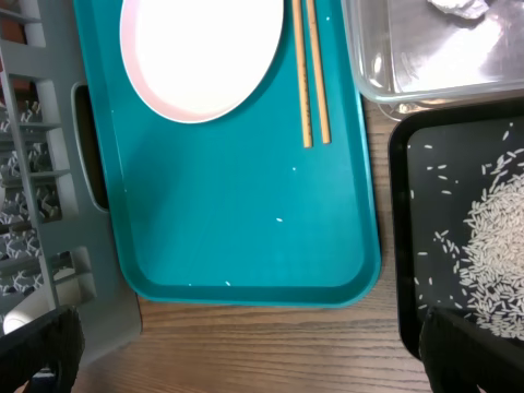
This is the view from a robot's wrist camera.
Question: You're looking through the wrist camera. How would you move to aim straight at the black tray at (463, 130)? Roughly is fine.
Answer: 16 cm right, 1 cm up

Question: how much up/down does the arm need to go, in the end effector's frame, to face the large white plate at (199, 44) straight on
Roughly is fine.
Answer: 6 cm up

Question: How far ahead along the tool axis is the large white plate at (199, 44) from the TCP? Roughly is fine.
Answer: 31 cm

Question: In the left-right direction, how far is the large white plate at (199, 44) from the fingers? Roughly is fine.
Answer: 5 cm left

